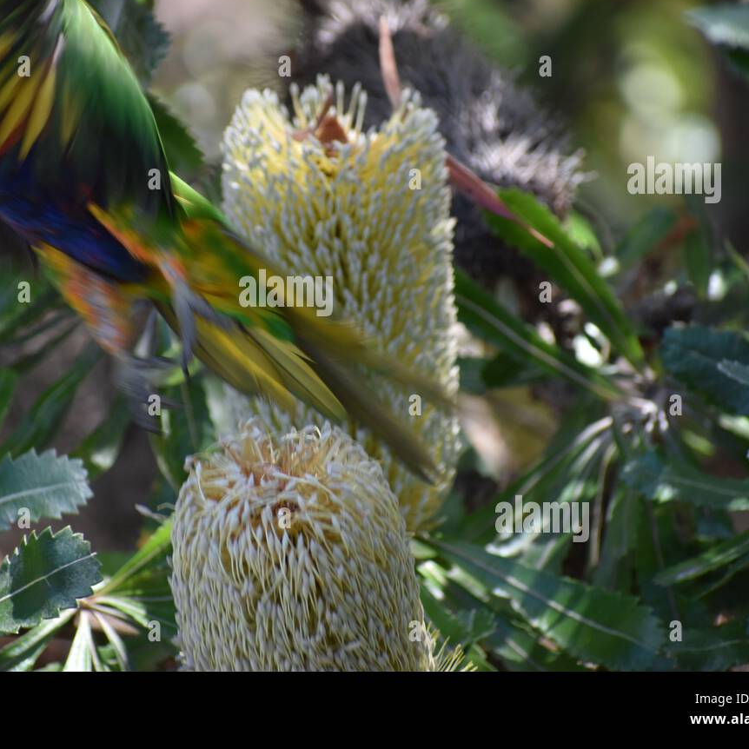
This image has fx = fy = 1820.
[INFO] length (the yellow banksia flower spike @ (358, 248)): 130 millimetres
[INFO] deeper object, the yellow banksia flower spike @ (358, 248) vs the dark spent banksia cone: the dark spent banksia cone
